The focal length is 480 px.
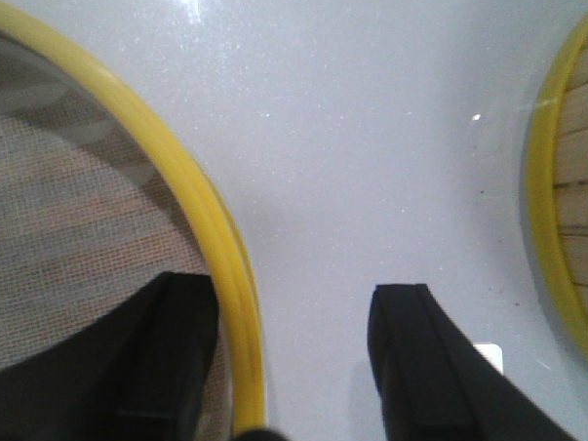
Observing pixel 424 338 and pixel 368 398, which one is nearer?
pixel 424 338

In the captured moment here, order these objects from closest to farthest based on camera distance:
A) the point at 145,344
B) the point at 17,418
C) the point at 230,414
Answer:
the point at 17,418 < the point at 145,344 < the point at 230,414

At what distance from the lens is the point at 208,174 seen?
0.177m

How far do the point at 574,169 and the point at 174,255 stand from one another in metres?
0.139

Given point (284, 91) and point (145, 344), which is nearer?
point (145, 344)

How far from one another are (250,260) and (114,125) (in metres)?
0.066

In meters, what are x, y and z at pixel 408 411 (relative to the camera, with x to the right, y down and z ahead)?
(0.018, 0.029, 0.075)

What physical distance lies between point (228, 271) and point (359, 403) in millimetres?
94

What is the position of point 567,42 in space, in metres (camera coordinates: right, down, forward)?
(0.111, -0.072, 0.191)

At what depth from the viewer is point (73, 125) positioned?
0.149m

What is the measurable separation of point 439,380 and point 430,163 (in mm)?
120

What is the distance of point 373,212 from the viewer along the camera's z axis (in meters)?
0.182

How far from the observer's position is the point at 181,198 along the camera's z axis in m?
0.114

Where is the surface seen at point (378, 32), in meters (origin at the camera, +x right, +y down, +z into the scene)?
(0.034, -0.074, 0.186)

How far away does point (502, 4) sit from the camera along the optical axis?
0.631 ft

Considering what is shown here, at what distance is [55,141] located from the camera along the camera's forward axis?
151 millimetres

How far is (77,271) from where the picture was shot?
152mm

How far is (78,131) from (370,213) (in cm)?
10.4

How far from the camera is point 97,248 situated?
5.99 inches

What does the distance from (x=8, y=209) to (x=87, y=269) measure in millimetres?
30

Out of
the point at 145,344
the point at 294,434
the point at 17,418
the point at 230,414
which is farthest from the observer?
the point at 294,434

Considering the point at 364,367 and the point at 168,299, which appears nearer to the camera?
the point at 168,299

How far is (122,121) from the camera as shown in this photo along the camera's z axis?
0.116 m
